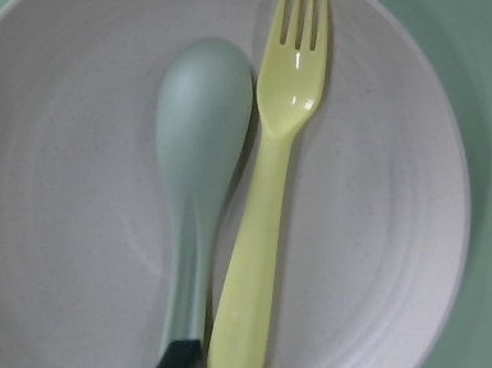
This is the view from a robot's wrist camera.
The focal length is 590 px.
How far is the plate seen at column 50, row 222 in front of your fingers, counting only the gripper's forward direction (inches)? 3.2 in.
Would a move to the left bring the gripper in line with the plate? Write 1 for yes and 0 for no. 1
